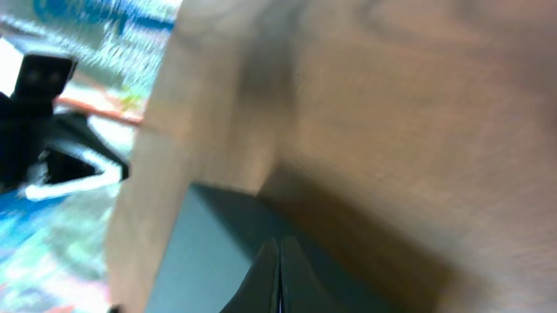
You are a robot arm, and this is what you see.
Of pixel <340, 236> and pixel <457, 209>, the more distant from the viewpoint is pixel <340, 236>.
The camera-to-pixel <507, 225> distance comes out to 14.8 cm.
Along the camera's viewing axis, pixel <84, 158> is 23.1 cm out.
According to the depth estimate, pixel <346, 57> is 26.4 cm from the camera.
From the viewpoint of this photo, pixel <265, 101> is 35.2 cm away.
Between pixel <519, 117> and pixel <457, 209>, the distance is 6.0 cm.
